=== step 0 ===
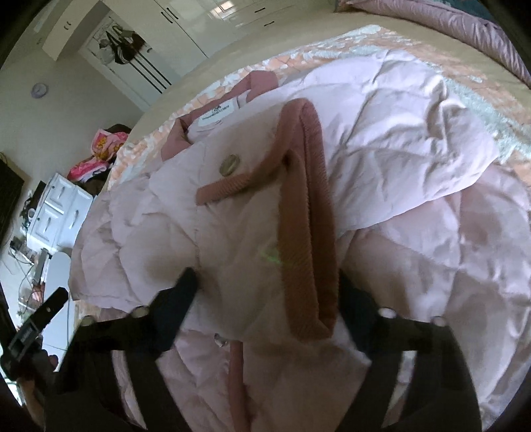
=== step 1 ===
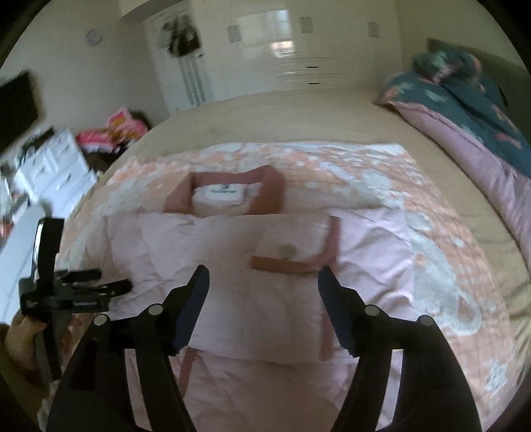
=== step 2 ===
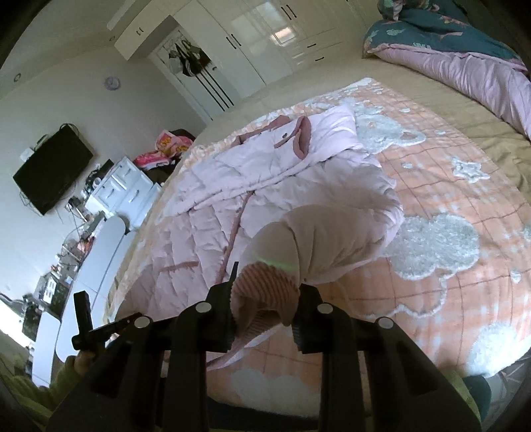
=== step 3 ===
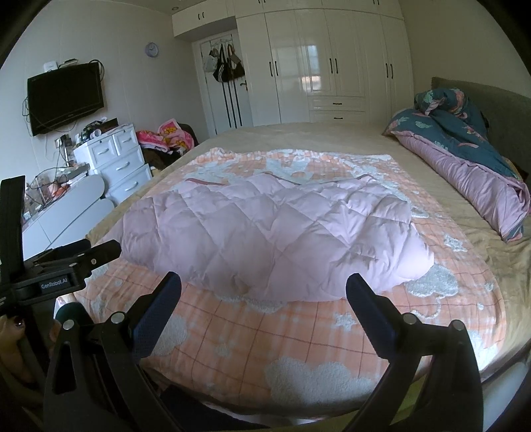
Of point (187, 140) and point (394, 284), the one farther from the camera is point (187, 140).
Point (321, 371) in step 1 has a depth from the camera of 14.8 centimetres.
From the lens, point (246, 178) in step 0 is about 10.5 centimetres away.
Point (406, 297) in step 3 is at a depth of 25.1 centimetres.
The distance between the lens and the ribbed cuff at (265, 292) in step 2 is 7.8 centimetres.
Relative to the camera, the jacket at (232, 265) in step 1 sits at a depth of 21.1 centimetres.
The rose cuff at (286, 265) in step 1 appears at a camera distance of 20.3 centimetres.
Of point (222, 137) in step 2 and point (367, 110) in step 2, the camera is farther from point (222, 137) in step 2.
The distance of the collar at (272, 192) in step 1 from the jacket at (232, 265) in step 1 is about 15.6 centimetres.
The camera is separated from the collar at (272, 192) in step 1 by 32.8 centimetres.
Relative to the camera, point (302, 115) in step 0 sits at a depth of 11.1 centimetres.
